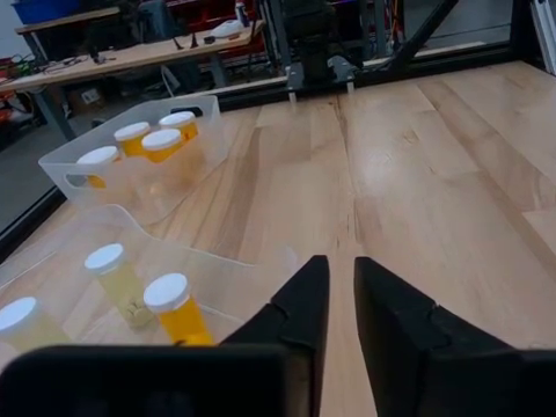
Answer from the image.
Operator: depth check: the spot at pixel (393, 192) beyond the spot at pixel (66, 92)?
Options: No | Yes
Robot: No
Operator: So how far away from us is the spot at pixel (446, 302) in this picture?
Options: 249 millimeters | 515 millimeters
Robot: 249 millimeters
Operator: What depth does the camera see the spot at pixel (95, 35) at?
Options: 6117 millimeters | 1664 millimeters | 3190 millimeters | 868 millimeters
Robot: 3190 millimeters
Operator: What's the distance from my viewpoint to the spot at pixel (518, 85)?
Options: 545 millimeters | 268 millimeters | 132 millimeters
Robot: 545 millimeters
